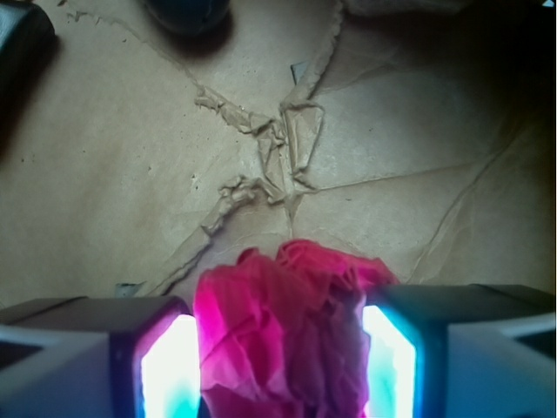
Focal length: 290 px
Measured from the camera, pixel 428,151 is 9.7 centimeters away.
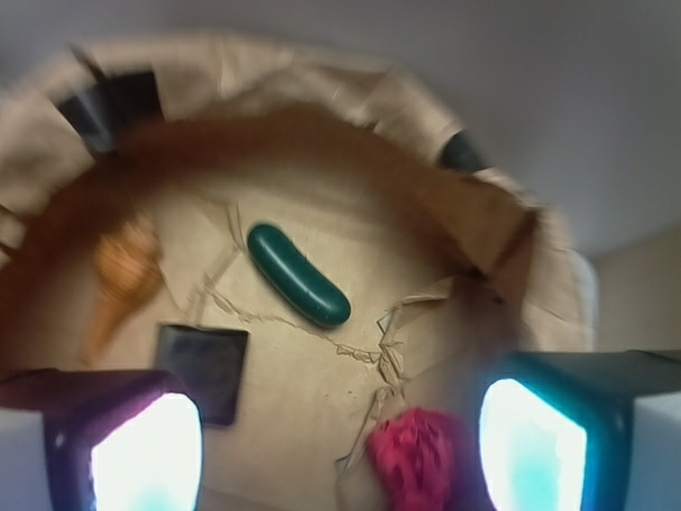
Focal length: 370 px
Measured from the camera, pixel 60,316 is 21.0 centimeters away.
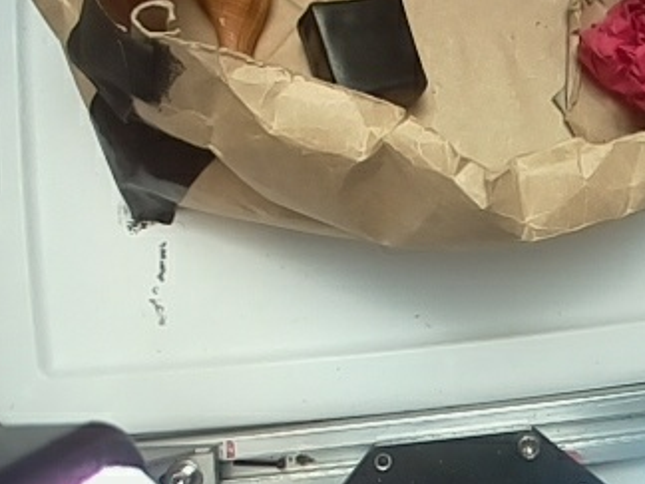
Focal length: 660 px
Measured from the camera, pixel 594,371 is 30.6 centimeters away.
